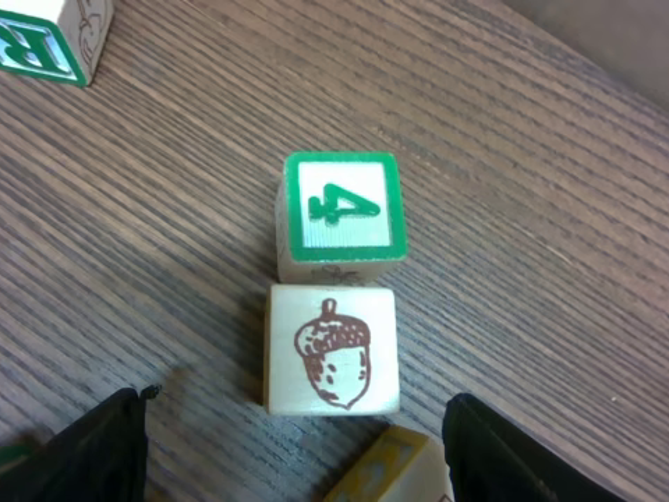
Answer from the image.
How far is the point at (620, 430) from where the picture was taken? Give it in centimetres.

15 centimetres from the camera.

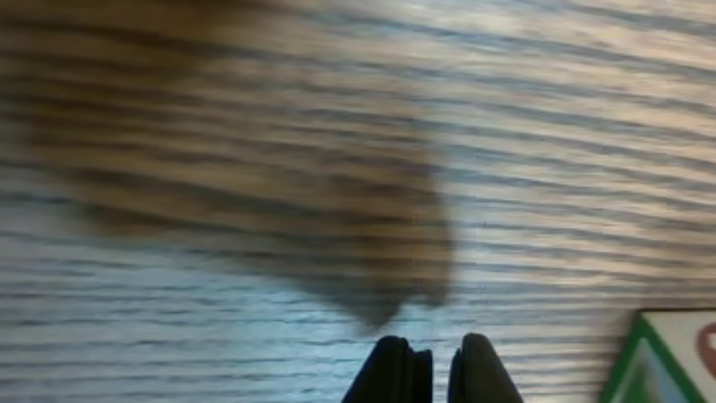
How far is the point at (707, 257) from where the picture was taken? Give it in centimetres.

11 centimetres from the camera.

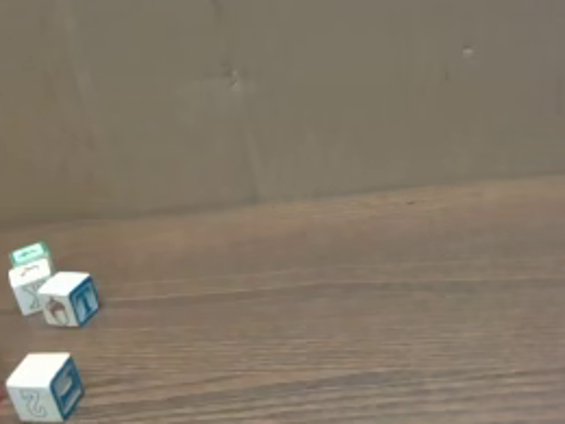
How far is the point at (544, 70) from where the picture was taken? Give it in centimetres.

57 centimetres from the camera.

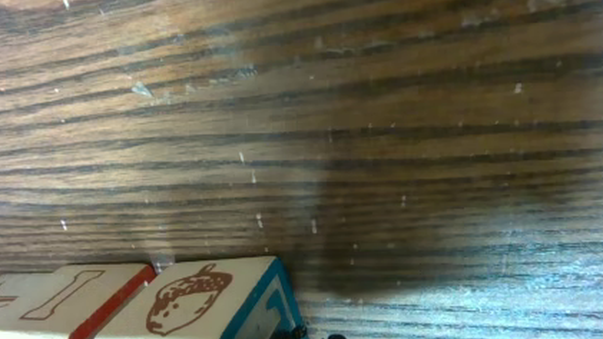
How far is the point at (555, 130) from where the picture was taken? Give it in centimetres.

8 centimetres from the camera.

